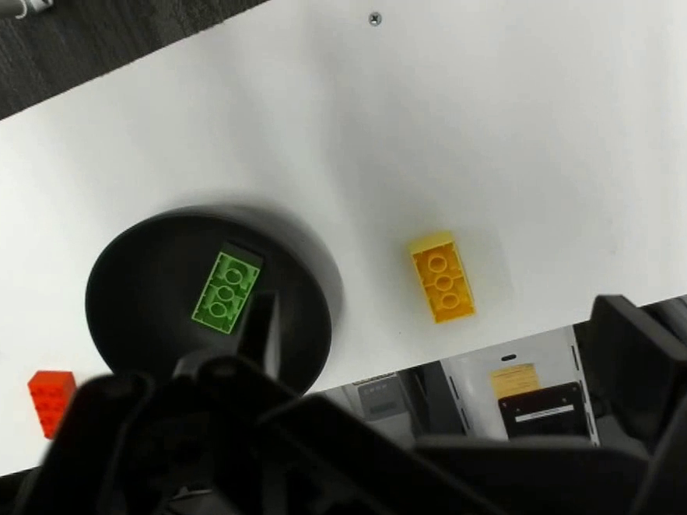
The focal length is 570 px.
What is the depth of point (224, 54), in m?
0.37
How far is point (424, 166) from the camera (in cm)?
39.4
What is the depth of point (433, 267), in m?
0.42
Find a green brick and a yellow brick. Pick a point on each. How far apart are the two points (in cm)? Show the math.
Green brick: at (227, 289), depth ≈ 43.5 cm
Yellow brick: at (443, 282), depth ≈ 42.4 cm
Difference in the image plane ≈ 16.2 cm
Depth difference = 43.5 − 42.4 = 1.1 cm
Total distance = √(difference in the image plane² + depth difference²) = √(16.2² + 1.1²) = 16.2 cm
